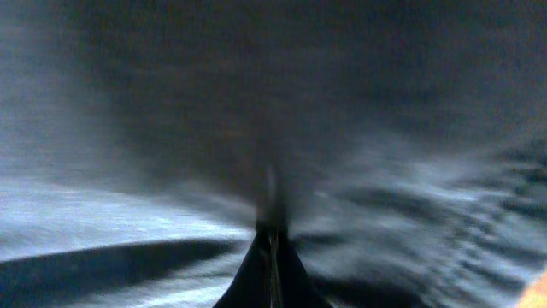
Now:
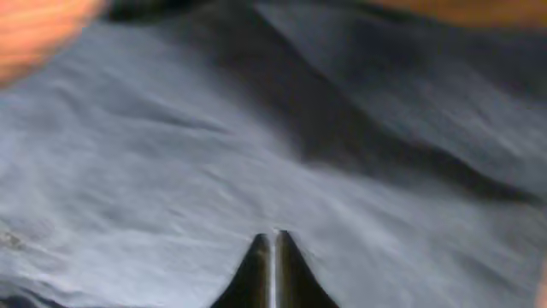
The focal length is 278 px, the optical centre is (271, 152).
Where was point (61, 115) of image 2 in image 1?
out of view
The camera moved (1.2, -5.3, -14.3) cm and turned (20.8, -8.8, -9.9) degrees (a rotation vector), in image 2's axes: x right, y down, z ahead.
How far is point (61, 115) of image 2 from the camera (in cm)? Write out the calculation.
Match in image 1: out of view, so can't triangulate
Depth by eye ≈ 21.9 cm
